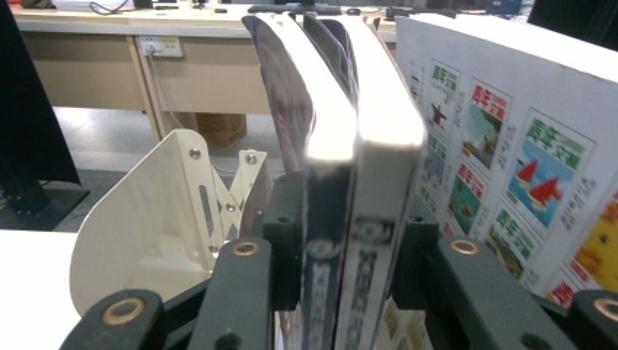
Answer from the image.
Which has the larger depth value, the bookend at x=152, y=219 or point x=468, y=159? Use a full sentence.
Between point x=468, y=159 and the bookend at x=152, y=219, the one that lies farther from the camera is the bookend at x=152, y=219.
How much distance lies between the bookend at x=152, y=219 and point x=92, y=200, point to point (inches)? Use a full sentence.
A straight line from the bookend at x=152, y=219 to point x=92, y=200 would be 60.1 inches long.
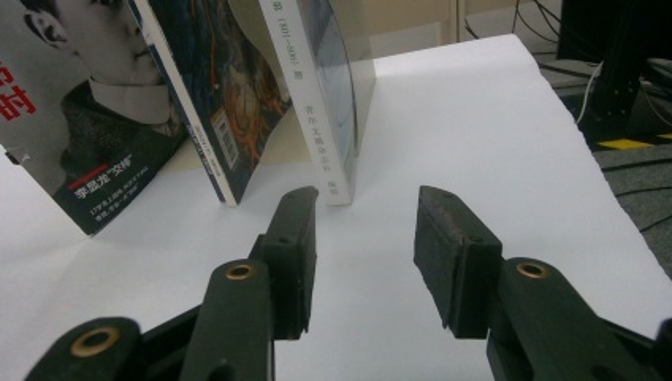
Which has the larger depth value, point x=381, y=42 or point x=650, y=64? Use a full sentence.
Between point x=650, y=64 and point x=381, y=42, the one that lies farther from the camera is point x=381, y=42.
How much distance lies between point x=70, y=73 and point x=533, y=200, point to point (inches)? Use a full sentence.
A straight line from point x=70, y=73 to point x=533, y=200 would be 12.2 inches long.
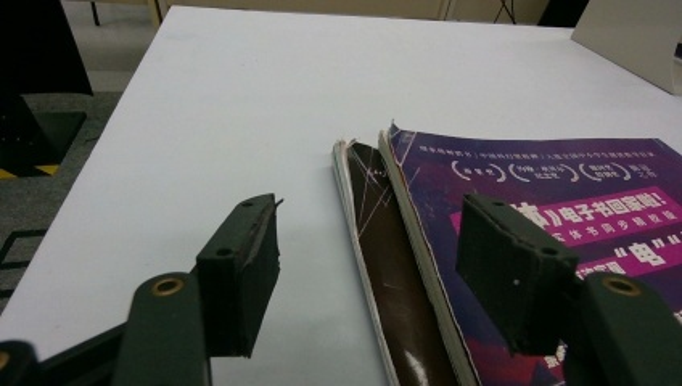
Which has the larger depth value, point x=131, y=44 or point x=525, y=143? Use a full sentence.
Between point x=525, y=143 and point x=131, y=44, the one that lies farther from the camera is point x=131, y=44.
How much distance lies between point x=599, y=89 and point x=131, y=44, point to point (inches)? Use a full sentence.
A straight line from point x=599, y=89 to point x=131, y=44 would be 81.4 inches long.
